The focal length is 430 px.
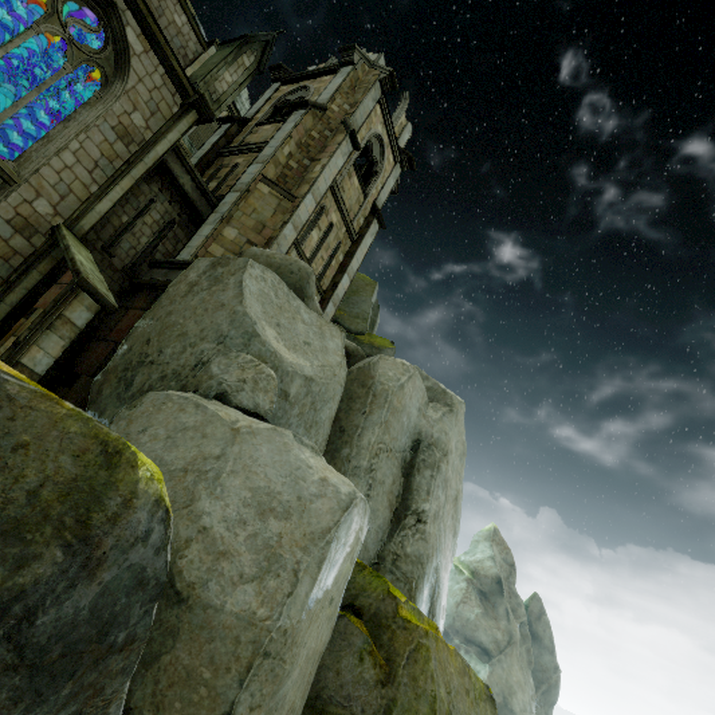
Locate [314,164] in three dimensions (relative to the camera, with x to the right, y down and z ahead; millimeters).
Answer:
(-1755, -7650, 16736)

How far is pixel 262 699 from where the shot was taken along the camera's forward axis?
505 cm

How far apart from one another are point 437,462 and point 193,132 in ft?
92.0

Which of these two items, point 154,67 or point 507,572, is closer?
point 154,67

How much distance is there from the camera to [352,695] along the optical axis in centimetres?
770

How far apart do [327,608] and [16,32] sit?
63.0 feet

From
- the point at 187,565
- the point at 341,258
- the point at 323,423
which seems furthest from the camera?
the point at 341,258

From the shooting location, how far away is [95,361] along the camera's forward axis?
1116 cm

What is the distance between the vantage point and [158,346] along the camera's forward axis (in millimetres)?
9304

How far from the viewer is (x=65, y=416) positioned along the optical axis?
205 centimetres

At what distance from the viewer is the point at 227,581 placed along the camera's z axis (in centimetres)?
520

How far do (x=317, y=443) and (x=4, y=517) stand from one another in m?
9.11

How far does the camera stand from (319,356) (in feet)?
36.1

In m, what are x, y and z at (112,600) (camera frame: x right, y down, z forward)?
(-1.18, 1.16, 1.99)

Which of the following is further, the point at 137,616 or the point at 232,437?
the point at 232,437

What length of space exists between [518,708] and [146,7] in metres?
61.2

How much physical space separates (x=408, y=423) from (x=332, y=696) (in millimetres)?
7812

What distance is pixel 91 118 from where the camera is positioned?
1093 centimetres

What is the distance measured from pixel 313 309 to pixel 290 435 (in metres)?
6.49

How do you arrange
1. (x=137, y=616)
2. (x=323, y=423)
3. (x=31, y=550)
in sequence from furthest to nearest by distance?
(x=323, y=423) → (x=137, y=616) → (x=31, y=550)

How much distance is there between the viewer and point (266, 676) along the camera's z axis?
5011mm

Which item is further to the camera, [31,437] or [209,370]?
[209,370]

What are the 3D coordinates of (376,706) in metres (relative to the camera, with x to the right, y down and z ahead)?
(0.30, 6.15, 7.72)
